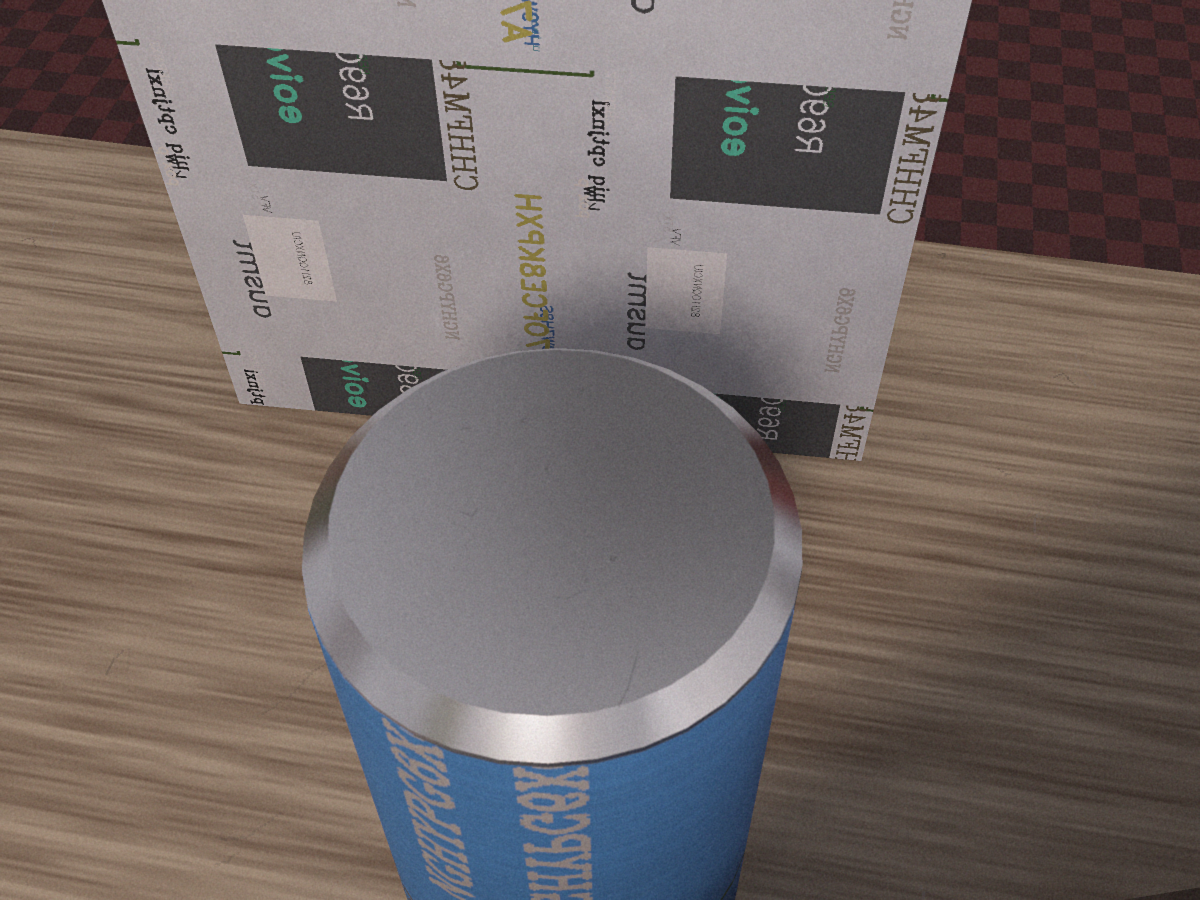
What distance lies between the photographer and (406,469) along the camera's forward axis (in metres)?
0.177

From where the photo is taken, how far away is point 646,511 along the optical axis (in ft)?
0.566

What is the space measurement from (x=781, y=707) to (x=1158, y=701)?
83mm

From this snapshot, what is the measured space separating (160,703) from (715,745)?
0.554ft

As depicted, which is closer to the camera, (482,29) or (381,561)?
(381,561)

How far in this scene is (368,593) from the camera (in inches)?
6.50

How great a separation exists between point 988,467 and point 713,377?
76 millimetres

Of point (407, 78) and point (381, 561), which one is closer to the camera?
point (381, 561)

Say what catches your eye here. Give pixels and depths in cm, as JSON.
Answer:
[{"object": "can", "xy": [557, 626], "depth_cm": 16.2}]

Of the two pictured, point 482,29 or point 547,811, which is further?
point 482,29

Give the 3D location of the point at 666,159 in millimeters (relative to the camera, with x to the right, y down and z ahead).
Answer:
(13, -58, 266)

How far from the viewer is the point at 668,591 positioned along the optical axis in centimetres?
16.5

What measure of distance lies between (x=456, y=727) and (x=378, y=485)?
3.6 centimetres

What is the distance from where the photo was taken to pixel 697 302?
0.296m

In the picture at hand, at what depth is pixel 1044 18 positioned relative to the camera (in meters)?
1.748

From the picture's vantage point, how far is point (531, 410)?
183 mm

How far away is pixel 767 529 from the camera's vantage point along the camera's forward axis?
0.171m

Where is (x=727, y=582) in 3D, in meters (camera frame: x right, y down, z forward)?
(0.016, 0.017, 0.166)
